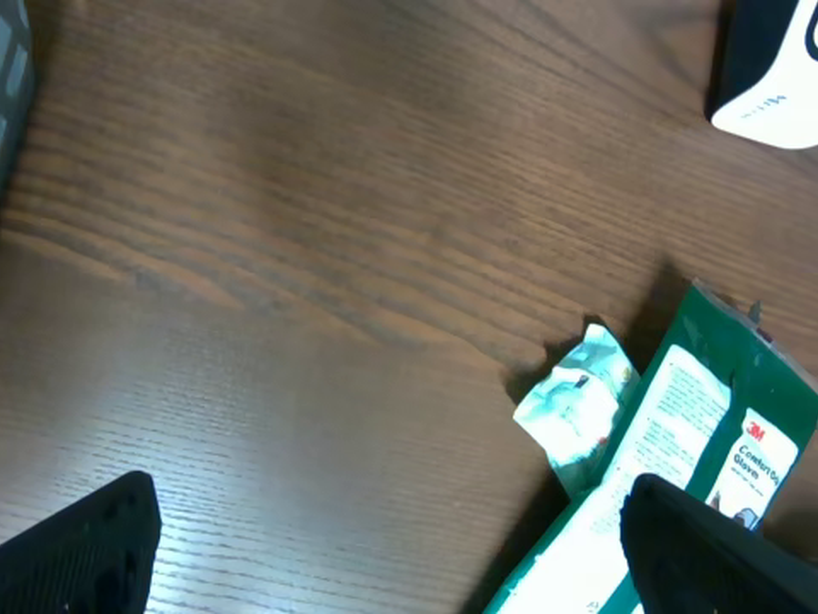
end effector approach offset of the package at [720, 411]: 7.7 in.
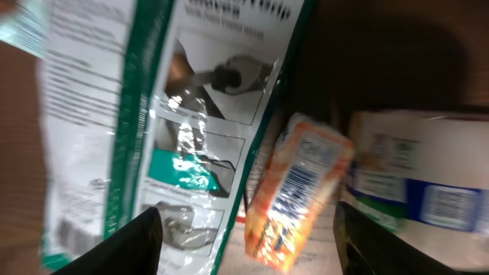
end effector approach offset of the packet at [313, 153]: 1.1 in.
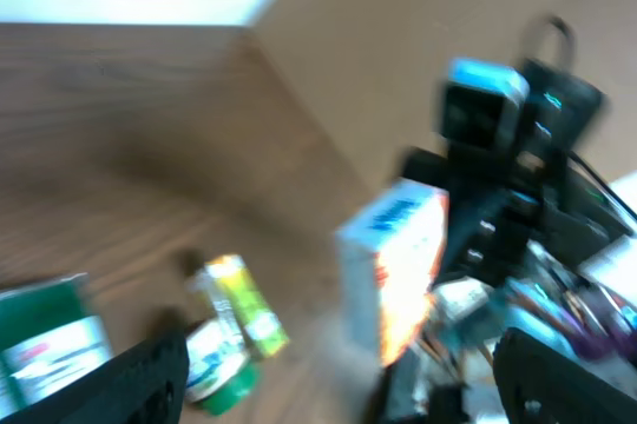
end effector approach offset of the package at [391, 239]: 2.5 in.
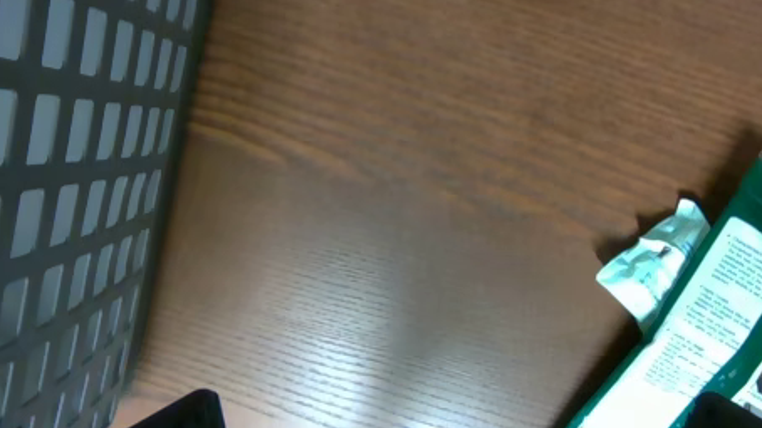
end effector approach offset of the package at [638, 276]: 9.3 in.
